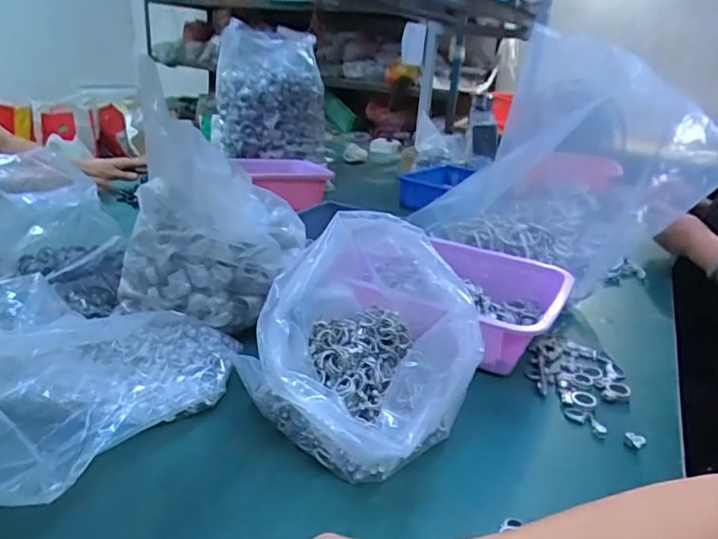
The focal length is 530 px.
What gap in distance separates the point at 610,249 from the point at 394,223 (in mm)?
584

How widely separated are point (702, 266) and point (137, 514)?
844 millimetres

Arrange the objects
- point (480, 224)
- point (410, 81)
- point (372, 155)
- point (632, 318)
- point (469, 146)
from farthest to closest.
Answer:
point (410, 81) > point (372, 155) > point (469, 146) > point (480, 224) > point (632, 318)

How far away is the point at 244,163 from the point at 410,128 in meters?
1.448

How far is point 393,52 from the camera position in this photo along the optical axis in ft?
8.117

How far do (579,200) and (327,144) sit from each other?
0.856 m

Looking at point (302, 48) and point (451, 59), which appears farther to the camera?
point (451, 59)

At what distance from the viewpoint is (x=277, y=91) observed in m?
1.260

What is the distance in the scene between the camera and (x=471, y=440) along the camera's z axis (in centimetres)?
49.6

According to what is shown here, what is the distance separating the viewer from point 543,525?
1.019ft

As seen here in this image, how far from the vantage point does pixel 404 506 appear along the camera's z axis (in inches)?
16.62

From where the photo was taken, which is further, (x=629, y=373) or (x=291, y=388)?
(x=629, y=373)

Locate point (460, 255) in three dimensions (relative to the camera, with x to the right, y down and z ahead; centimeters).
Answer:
(14.4, -1.9, 74.9)

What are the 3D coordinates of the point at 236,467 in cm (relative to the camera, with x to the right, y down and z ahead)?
(-10.8, 17.5, 46.6)

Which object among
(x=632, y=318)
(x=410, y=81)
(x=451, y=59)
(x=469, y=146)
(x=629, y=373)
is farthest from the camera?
(x=410, y=81)

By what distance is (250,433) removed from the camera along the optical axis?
0.498 m

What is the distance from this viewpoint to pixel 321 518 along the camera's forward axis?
41.5cm

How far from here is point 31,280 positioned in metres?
0.544

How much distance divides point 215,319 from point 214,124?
31.73 inches

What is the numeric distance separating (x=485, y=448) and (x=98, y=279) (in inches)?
19.80

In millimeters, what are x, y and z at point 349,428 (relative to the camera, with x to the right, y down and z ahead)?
(-7, 122, 405)

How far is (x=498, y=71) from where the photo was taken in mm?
1657

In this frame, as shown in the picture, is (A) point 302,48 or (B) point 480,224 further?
(A) point 302,48
